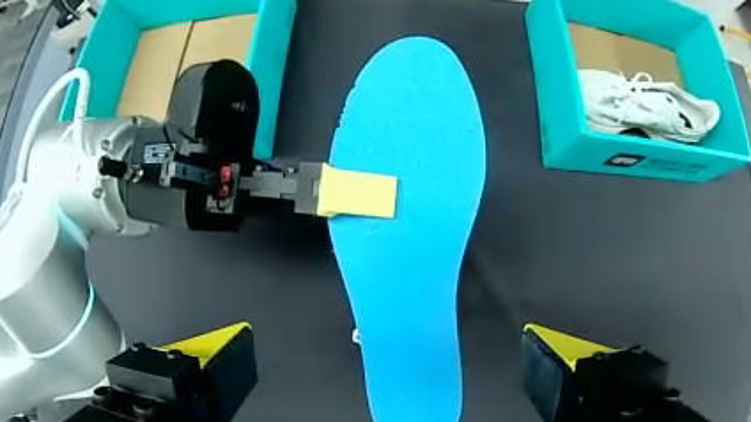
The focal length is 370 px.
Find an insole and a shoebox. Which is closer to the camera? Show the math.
Insole: pixel (410, 126), depth ≈ 20.6 cm
Shoebox: pixel (587, 20), depth ≈ 57.0 cm
Comparison: 20.6 < 57.0
Closer to the camera: insole
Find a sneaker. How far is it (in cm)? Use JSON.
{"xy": [661, 109], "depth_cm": 44.3}
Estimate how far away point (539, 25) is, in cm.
52.8
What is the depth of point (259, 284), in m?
0.507
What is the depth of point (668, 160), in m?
0.440
